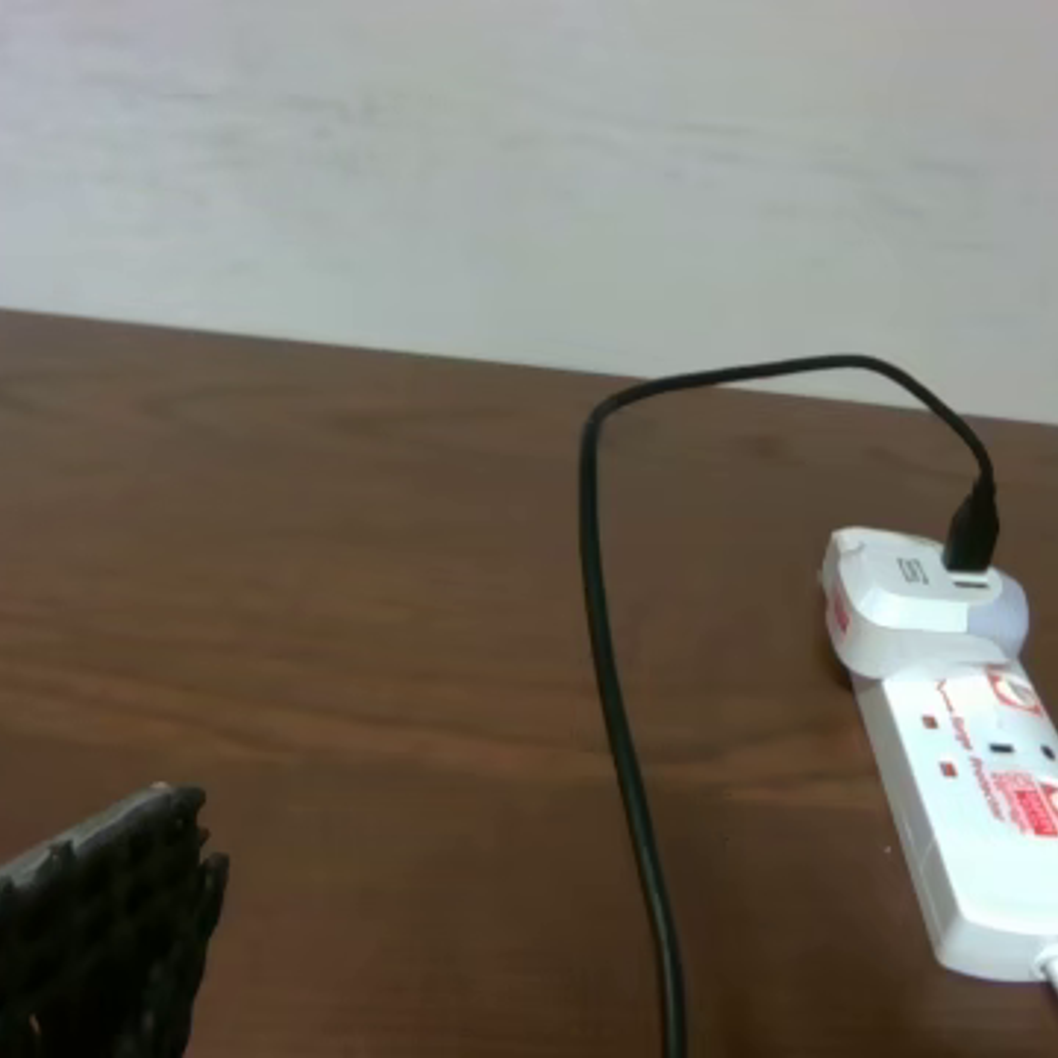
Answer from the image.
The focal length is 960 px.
Width of the white plug at (1027,883) greater than 10 cm? Reply YES or NO.
NO

Give me a length estimate for the white plug at (1027,883).
15.4 cm

